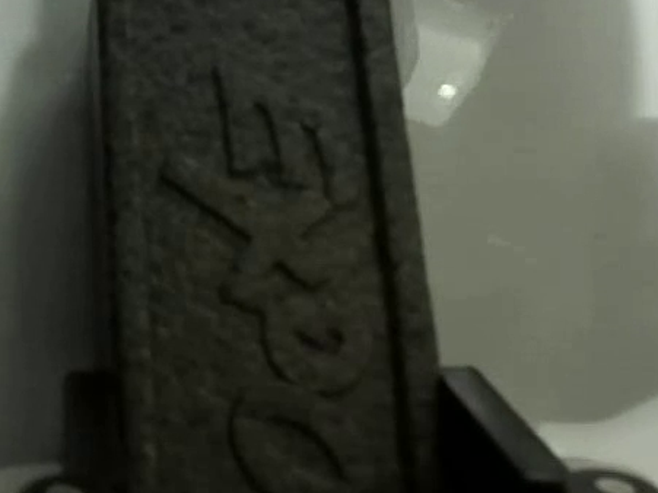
Q1. How far from the camera would you say the spot at pixel x=177, y=419 is?
A1. The camera is separated from the spot at pixel x=177, y=419 by 0.149 meters.

Q2. What is the depth value of the spot at pixel x=159, y=423?
A2. The spot at pixel x=159, y=423 has a depth from the camera of 0.148 meters.

Q3. Tell me the distance between the camera and the dark-grey rectangular felt-like eraser seen at x=269, y=239.
A3. Looking through the camera, the dark-grey rectangular felt-like eraser seen at x=269, y=239 is about 0.162 meters away.

Q4. Next, the distance between the spot at pixel x=175, y=161 and the dark-grey rectangular felt-like eraser seen at x=269, y=239.
A4. The real-world distance between the spot at pixel x=175, y=161 and the dark-grey rectangular felt-like eraser seen at x=269, y=239 is approximately 0.019 meters.

Q5. Which is closer: the spot at pixel x=165, y=401, the spot at pixel x=264, y=15?
A5. Checking the spot at pixel x=165, y=401 against the spot at pixel x=264, y=15, the one with less depth is the spot at pixel x=165, y=401.

Q6. The spot at pixel x=175, y=161 — depth?
A6. The distance from the camera to the spot at pixel x=175, y=161 is 0.163 meters.

Q7. I want to know how far the spot at pixel x=212, y=244 is from the camera.
A7. The distance between the camera and the spot at pixel x=212, y=244 comes out to 0.160 meters.

